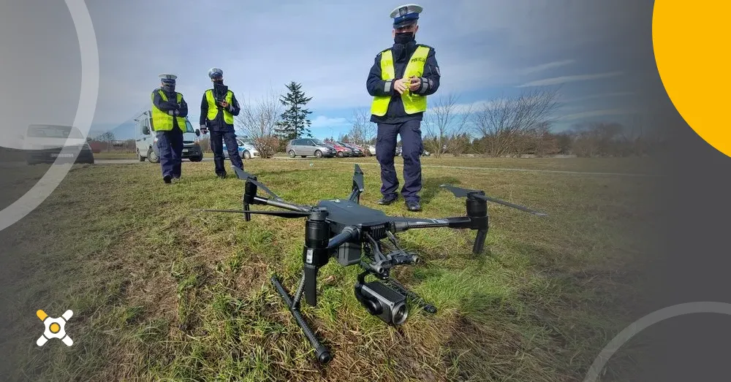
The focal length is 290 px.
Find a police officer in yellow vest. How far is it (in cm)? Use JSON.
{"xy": [169, 126], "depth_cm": 436.5}
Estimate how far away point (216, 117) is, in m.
4.725
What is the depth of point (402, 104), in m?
3.001
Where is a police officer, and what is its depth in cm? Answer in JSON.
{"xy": [220, 120], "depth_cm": 476.5}
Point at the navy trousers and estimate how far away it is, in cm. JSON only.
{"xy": [407, 155], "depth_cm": 305.0}
